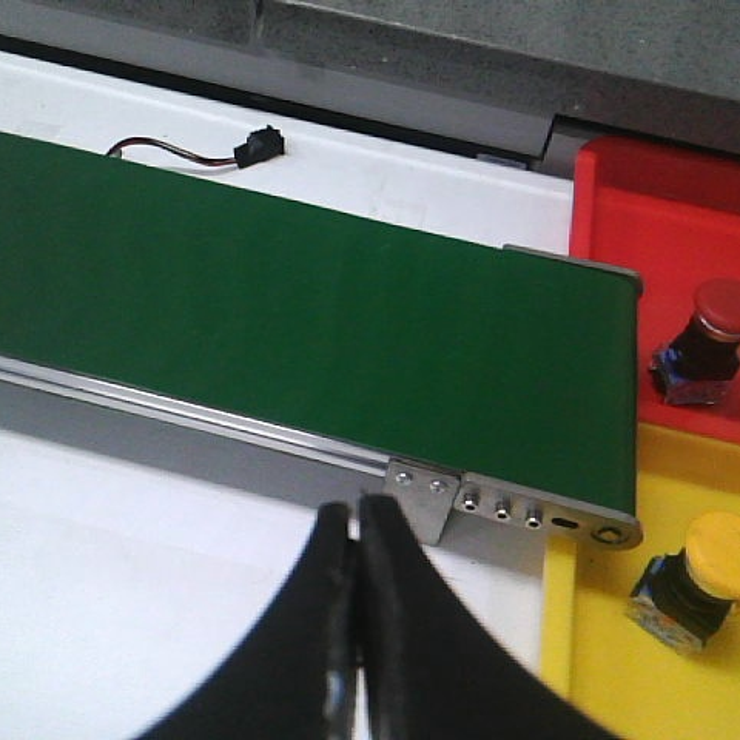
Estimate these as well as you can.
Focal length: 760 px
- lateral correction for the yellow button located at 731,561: Right.
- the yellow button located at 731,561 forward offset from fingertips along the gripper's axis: 16.4 cm.
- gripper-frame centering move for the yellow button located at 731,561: Right 15.0 cm, down 11.8 cm.
